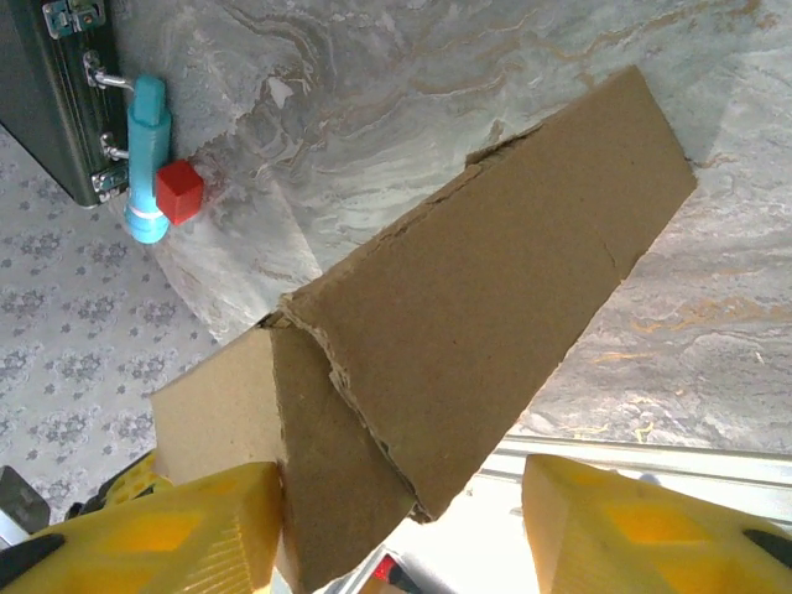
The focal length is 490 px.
**Question:** how wide would u say the cardboard at [389, 374] is
**Answer:** approx. 5.2 cm

**Question:** At what distance from the camera does the black case appear?
**Answer:** approx. 40.2 cm

**Question:** What's the straight distance from the black case at [53, 111] over to the cardboard at [389, 374]?
**Answer:** approx. 45.3 cm

